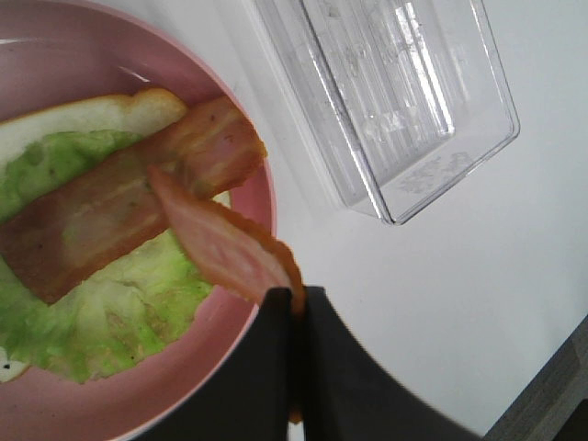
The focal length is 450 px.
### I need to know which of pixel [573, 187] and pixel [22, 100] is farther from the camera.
Pixel [573, 187].

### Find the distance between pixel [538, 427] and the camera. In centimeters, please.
Approx. 161.7 cm.

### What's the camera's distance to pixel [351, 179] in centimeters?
Approx. 31.4 cm.

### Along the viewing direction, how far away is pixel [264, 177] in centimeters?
Approx. 24.7 cm.

